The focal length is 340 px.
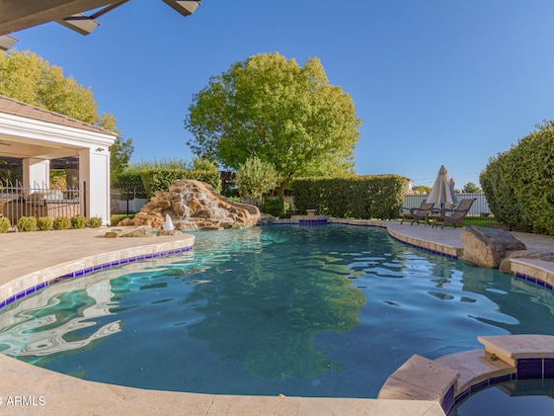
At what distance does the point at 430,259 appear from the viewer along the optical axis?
26.6ft

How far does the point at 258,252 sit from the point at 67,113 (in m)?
25.3

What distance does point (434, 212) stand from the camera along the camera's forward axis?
14926 mm

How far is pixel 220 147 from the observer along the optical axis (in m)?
27.2

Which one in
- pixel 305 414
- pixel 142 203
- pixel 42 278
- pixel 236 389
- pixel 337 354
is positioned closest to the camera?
pixel 305 414

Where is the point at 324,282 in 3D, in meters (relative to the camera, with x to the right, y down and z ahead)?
(0.86, 1.34, 6.09)

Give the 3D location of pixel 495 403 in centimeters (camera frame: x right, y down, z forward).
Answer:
(164, 147, 247)

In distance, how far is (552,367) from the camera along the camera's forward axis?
272cm

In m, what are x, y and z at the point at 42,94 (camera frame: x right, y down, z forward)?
(-17.67, -8.60, 26.46)

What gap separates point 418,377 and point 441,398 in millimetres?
220

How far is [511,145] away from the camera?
1164 centimetres

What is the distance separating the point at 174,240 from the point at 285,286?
4.66 meters

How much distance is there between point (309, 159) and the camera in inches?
1013

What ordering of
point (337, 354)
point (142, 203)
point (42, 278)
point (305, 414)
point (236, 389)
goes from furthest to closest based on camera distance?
point (142, 203) → point (42, 278) → point (337, 354) → point (236, 389) → point (305, 414)

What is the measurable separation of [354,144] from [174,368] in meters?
32.0

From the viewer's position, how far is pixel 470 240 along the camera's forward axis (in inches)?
288

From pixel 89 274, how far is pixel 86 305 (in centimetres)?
192

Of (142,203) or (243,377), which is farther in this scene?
(142,203)

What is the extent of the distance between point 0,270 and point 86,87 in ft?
93.7

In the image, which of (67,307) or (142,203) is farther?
(142,203)

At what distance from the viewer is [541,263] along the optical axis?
19.2 ft

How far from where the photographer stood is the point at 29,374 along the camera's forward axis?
7.65 feet

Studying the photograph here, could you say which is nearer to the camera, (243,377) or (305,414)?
(305,414)
